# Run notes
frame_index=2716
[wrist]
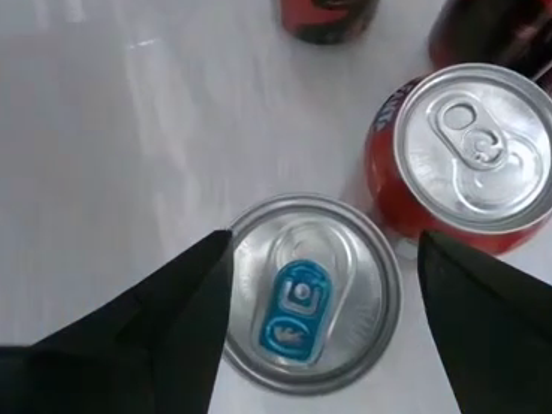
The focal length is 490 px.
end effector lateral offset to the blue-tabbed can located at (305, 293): left: 0.3 centimetres
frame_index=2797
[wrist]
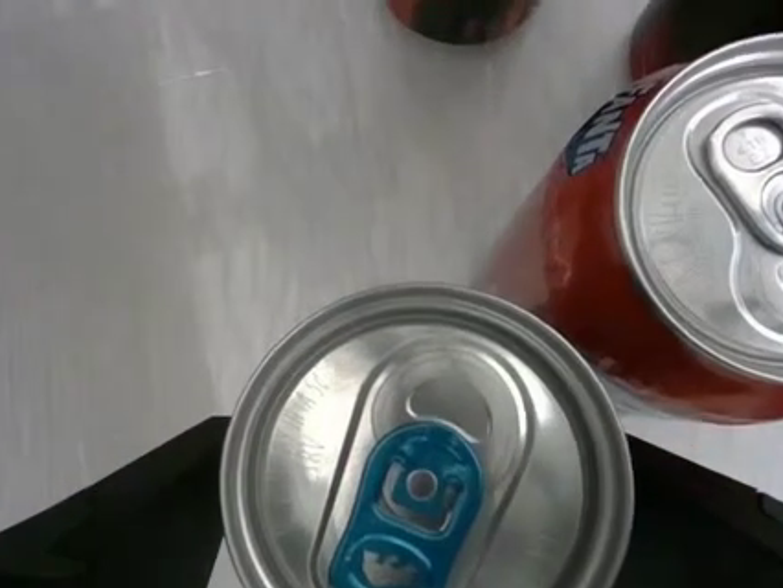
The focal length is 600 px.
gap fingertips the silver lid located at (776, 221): 7.0 centimetres
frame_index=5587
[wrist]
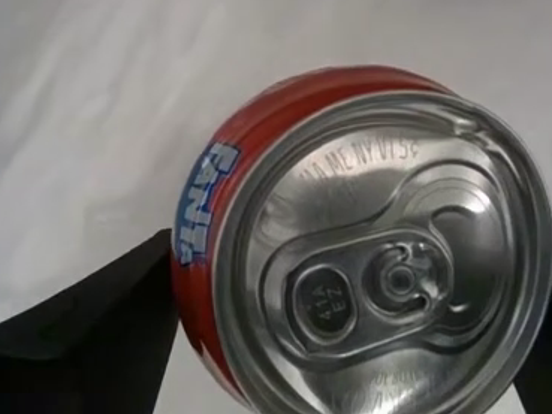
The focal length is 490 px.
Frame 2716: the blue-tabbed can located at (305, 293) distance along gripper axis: 0.9 centimetres
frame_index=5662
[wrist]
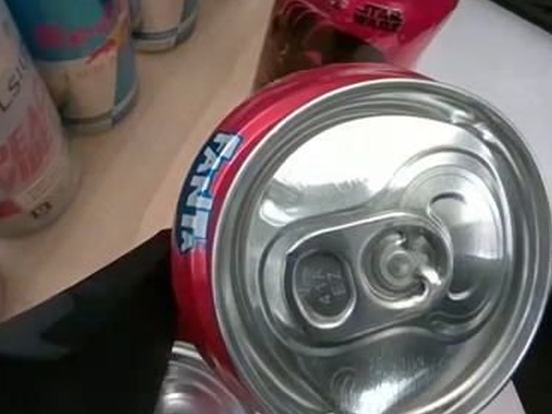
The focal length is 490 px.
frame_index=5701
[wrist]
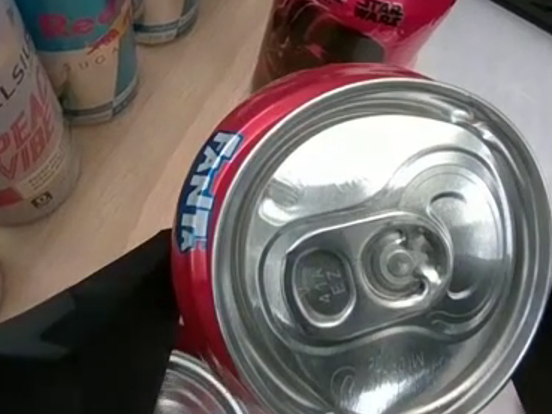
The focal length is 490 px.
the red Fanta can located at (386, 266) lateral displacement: right: 0.6 centimetres
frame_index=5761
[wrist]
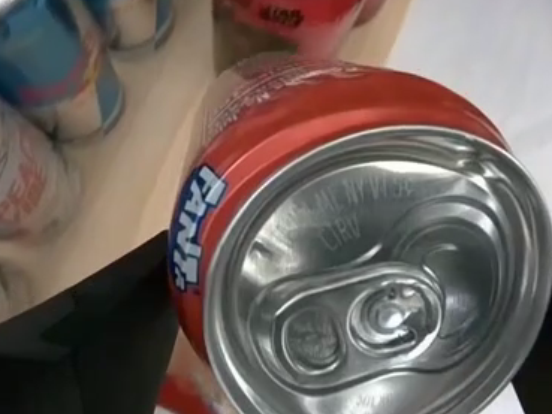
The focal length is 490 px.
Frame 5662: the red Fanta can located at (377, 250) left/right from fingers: right: 0.6 centimetres
